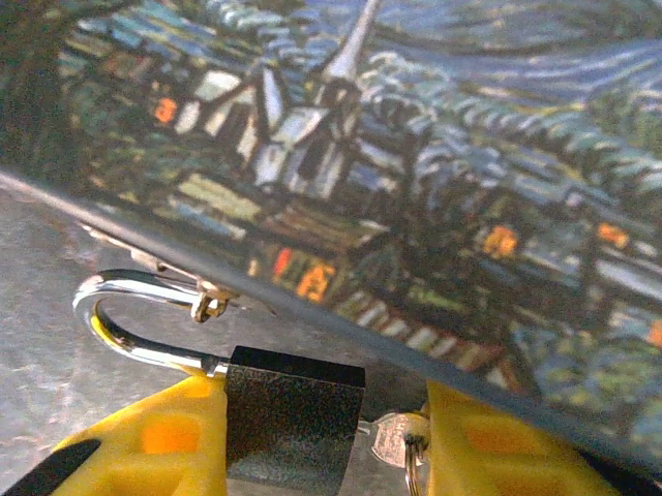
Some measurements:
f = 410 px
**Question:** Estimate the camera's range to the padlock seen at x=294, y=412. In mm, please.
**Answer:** Approximately 78 millimetres.

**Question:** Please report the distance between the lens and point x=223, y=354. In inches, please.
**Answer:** Approximately 4.3 inches.

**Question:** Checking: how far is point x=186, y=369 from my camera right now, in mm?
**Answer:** Approximately 86 millimetres.

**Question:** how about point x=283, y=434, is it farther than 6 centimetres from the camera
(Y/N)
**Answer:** Y.

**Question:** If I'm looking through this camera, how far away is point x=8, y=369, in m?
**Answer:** Approximately 0.111 metres.

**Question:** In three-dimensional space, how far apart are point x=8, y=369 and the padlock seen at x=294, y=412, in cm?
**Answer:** Approximately 8.9 centimetres.

